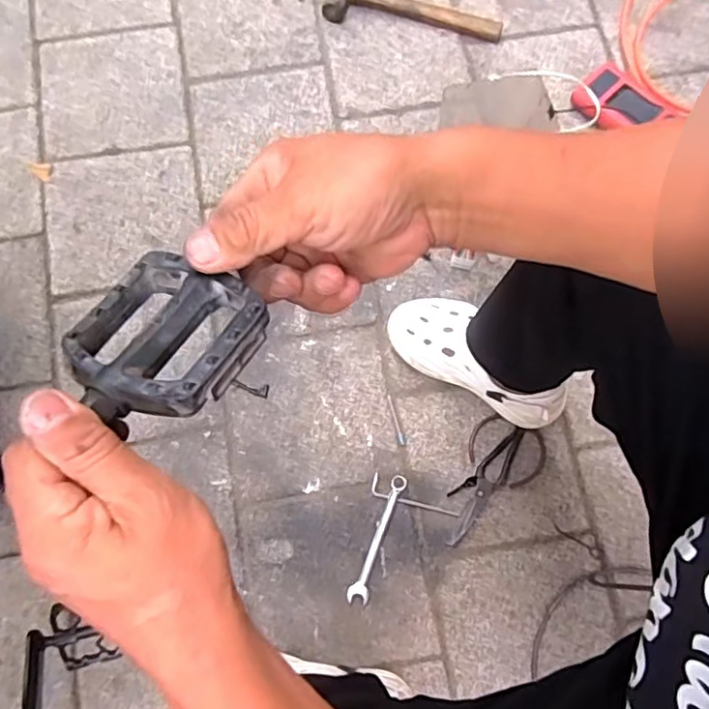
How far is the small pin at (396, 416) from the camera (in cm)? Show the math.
Edges: (389, 393), (403, 446)
True size across the view ≈ 8.3 cm
Apparent size = √((403 - 389)² + (446 - 393)²) = 55 px
Focal length ≈ 600 px
Depth = focal length × true size / apparent size = 600 × 8.3 / 55 = 90.5 cm
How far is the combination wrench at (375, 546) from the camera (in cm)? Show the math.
Edges: (398, 475), (361, 604)
True size across the view ≈ 19.6 cm
Apparent size = √((398 - 361)² + (604 - 475)²) = 134 px
Depth = focal length × true size / apparent size = 600 × 19.6 / 134 = 87.8 cm
